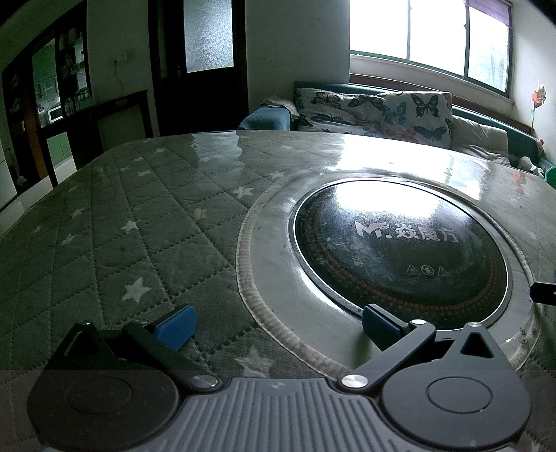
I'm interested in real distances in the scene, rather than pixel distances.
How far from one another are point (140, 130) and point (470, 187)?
8.395ft

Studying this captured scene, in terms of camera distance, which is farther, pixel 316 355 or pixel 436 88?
pixel 436 88

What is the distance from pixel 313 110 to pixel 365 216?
1612 mm

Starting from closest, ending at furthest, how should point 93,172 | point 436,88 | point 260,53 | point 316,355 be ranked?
point 316,355 < point 93,172 < point 260,53 < point 436,88

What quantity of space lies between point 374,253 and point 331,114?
165.2 cm

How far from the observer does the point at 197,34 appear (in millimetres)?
1756

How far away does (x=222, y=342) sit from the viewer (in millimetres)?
146

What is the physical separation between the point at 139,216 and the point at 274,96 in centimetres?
188.3

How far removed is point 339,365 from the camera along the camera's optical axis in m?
0.132

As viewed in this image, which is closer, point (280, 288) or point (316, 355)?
point (316, 355)

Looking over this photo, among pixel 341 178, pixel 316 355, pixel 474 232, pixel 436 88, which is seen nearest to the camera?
pixel 316 355

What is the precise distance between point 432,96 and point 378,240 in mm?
1878

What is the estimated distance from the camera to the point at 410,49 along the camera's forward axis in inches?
72.38

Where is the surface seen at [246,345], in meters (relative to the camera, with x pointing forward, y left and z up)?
(0.144, 0.019, -0.058)

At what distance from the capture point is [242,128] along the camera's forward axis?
1.163 meters

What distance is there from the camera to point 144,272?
191mm

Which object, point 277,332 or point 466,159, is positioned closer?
point 277,332

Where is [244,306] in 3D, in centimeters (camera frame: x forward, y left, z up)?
(16.8, 2.3, -4.0)

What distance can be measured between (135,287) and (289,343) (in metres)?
0.125

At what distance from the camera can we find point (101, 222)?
0.833ft

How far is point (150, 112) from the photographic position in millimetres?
1957

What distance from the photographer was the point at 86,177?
38.3 centimetres

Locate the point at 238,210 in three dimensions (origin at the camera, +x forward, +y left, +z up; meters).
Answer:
(0.260, 0.041, 0.036)
